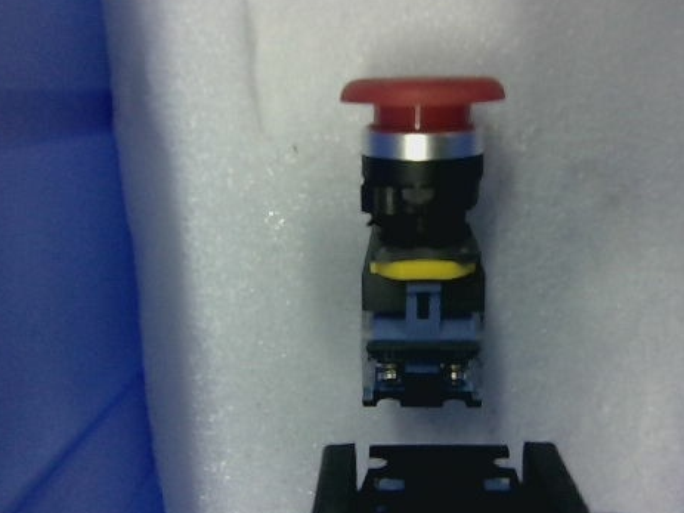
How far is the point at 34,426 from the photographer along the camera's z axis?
15.4 centimetres

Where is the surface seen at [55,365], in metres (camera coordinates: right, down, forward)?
(-0.066, 0.025, 0.162)

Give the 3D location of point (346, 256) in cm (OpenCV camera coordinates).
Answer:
(0.1, 0.0, 19.0)

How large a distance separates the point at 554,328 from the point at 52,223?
0.133 metres

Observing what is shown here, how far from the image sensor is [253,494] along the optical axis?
21.1 cm

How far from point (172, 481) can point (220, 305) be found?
0.194 ft

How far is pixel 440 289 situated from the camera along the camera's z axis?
0.154 meters

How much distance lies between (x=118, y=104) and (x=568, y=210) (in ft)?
0.408

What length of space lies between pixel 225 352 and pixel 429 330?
0.226ft

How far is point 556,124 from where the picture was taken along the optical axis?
17.7cm

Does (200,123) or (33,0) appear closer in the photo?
(33,0)

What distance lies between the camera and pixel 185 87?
0.183 metres

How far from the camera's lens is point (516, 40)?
173mm

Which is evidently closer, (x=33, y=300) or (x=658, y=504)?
(x=33, y=300)

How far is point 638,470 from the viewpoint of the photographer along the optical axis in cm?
20.0

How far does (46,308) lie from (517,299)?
0.120 metres

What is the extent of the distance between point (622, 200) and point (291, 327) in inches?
3.85

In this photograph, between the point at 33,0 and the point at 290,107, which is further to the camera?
the point at 290,107

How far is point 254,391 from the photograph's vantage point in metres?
0.202

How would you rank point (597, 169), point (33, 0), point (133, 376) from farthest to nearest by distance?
point (133, 376) → point (597, 169) → point (33, 0)

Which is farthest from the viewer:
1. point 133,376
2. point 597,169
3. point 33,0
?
point 133,376

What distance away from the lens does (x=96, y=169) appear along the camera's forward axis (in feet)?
0.593

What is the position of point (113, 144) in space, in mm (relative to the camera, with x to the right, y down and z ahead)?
(-62, -30, 189)
